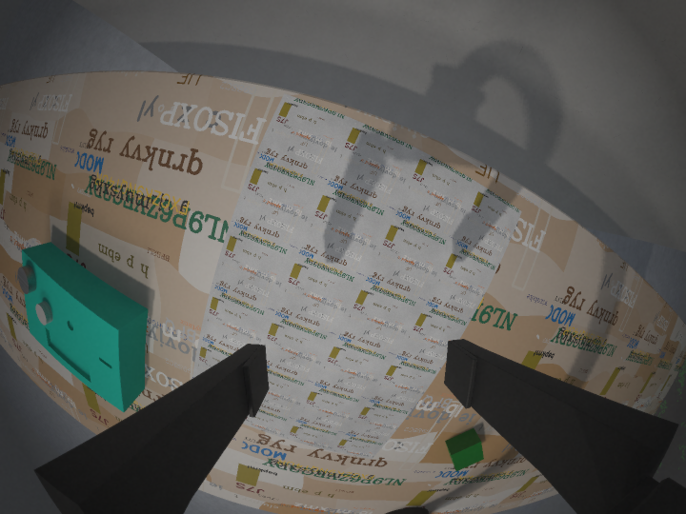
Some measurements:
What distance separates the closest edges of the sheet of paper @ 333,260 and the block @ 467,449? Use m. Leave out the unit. 0.069
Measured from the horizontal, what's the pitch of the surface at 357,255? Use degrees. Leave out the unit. 0
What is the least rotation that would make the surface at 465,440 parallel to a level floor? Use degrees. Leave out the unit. 90
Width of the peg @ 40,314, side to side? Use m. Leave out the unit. 0.022
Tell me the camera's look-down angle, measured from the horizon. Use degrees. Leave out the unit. 78
